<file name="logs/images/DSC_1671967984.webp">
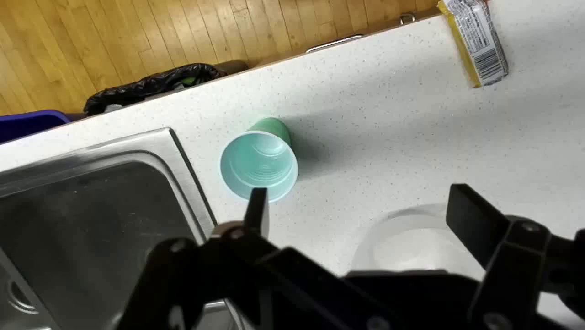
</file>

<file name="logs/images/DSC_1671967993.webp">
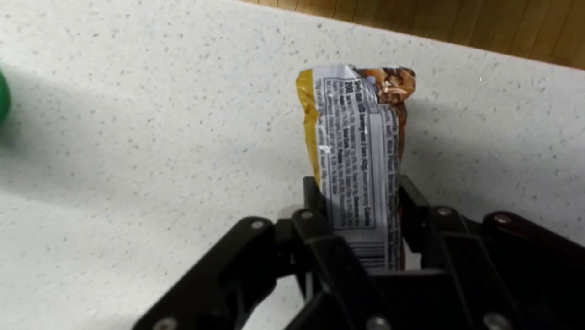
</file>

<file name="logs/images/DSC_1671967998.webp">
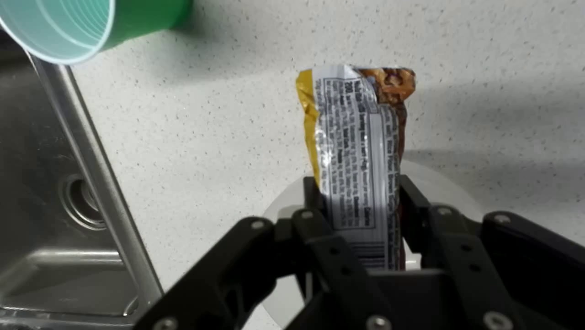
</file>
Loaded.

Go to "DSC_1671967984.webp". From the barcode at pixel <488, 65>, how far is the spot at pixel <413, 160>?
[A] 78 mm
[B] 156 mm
[B]

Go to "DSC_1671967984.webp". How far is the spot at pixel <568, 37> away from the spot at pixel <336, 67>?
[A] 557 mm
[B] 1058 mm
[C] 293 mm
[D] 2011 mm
[C]

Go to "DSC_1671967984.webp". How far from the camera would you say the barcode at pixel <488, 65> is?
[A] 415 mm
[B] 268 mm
[A]

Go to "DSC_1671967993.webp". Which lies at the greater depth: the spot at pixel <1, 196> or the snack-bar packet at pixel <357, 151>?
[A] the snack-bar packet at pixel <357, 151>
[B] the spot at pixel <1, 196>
[B]

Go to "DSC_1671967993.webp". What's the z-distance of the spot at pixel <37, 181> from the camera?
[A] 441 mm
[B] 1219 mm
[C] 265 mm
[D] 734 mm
[C]

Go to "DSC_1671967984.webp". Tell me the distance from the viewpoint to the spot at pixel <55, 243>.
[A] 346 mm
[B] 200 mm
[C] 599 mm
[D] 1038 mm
[C]

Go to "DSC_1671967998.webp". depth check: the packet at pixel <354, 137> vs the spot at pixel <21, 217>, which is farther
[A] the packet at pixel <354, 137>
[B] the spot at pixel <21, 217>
[B]

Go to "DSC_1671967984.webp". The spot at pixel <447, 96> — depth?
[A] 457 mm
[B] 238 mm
[A]

